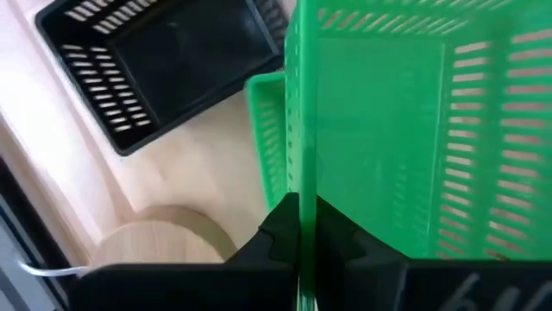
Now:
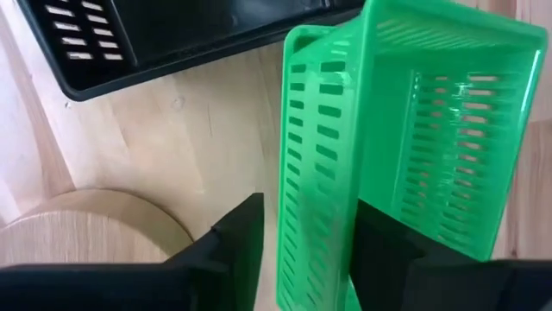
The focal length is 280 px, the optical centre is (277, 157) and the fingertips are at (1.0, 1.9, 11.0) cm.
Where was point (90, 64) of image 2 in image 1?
[129, 131]
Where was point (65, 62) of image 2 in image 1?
[115, 134]
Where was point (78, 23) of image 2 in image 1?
[119, 108]
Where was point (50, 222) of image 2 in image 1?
[129, 231]
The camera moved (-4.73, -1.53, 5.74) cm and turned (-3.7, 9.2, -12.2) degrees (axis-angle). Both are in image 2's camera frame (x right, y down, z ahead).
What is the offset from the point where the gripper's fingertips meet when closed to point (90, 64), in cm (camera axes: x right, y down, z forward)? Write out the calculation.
Match in image 1: (129, 131)
Lens distortion: small, but the parallax is too slight for a reliable depth
Estimated depth ≈ 14.3 cm
Right of the camera ≈ -9.7 cm
Down from the camera ≈ -4.8 cm
From the fingertips = (right, down, depth) − fingertips = (-9.7, -4.8, 14.3) − (1.0, 1.9, 11.0) = (-10.7, -6.7, 3.3) cm
Between the fingers? no
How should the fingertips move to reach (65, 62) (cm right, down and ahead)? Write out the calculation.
Match in image 1: (115, 134)
Lens distortion: small
Corrected for the turn = (115, 134) rotated by (3.7, -9.2, 12.2) degrees = (58, 69)
Disparity in x = 58 − 65 = -7 px, too small to triangulate
Estimated depth ≈ 13.0 cm
Right of the camera ≈ -10.0 cm
Down from the camera ≈ -4.5 cm
From the fingertips = (right, down, depth) − fingertips = (-10.0, -4.5, 13.0) − (1.0, 1.9, 11.0) = (-11.0, -6.4, 2.0) cm
Between the fingers? no
